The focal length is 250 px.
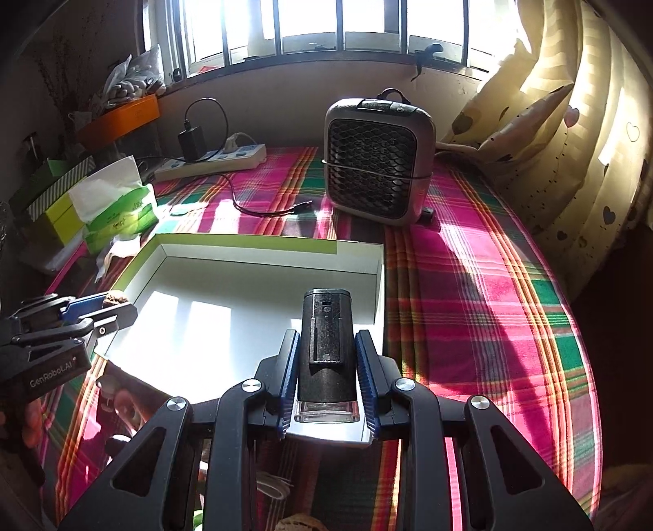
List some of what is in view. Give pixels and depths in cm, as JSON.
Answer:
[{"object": "small grey heater", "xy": [380, 159], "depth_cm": 21.8}, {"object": "plaid cloth", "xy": [469, 286], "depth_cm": 20.9}]

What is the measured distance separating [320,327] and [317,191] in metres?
0.262

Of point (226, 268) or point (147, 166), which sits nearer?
point (226, 268)

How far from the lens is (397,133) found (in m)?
0.194

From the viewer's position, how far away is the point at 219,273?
0.229m

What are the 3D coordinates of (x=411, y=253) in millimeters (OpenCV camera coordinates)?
(87, -21, 240)

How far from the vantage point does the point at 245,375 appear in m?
0.160

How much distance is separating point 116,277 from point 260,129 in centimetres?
46.6

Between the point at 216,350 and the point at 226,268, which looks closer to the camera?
the point at 216,350

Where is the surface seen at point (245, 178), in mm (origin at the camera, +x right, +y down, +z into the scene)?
(-130, -160, 384)

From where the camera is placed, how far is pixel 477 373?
0.494 ft

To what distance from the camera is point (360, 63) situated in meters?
0.387

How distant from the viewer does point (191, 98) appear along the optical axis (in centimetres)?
46.7

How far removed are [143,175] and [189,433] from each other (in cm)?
69.7

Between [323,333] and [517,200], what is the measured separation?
664 mm

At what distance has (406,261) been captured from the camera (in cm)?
23.2

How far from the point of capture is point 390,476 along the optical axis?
110mm

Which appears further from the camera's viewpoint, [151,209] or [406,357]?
[151,209]
